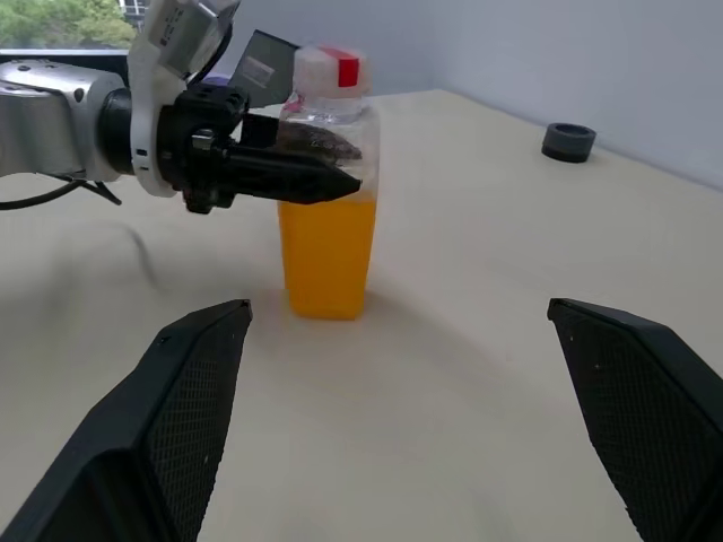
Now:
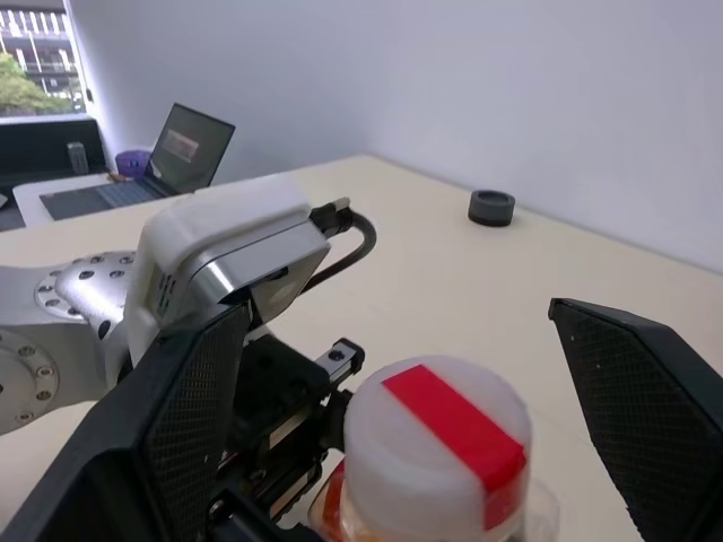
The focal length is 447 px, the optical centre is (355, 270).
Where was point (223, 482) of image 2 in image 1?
moved
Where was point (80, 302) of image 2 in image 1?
moved
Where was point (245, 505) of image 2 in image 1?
moved
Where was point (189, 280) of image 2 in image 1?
moved
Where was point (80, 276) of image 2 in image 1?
moved
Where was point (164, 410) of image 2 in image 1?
on the gripper
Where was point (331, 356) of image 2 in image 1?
moved
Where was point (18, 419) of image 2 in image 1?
moved
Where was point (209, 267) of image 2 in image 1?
moved
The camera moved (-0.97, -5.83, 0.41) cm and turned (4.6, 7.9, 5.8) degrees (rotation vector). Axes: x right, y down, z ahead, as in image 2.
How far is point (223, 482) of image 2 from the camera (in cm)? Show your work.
Same point in image 1: it moved, so can't triangulate
Estimated depth ~ 12.4 cm
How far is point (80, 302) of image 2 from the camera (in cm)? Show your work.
Same point in image 1: it moved, so can't triangulate
Estimated depth ~ 18.9 cm
